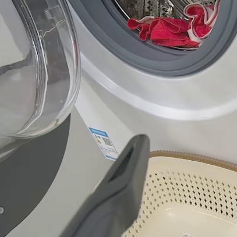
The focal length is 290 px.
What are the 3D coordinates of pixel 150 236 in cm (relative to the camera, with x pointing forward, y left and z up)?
(58.6, -6.4, -23.6)

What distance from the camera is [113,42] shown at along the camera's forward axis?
51.2 cm

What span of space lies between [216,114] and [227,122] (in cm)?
2.2

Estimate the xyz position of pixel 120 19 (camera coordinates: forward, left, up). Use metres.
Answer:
(0.537, -0.002, 0.185)

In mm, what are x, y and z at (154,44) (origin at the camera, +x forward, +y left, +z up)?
(521, -64, 136)

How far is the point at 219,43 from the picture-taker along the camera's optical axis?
0.35m

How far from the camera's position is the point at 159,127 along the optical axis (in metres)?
0.55

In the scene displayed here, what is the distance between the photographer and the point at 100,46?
53.4 cm

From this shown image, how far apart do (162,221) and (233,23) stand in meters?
0.44

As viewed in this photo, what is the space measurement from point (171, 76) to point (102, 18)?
0.17 m

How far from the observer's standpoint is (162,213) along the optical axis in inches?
24.18

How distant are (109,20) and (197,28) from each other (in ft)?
0.53

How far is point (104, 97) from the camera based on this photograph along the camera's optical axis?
1.971 ft

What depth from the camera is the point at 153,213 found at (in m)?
0.62

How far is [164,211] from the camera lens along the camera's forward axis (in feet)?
2.01

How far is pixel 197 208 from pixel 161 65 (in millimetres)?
310

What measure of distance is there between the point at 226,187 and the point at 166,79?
0.739 ft

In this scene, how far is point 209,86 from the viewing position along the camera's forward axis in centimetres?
41.9
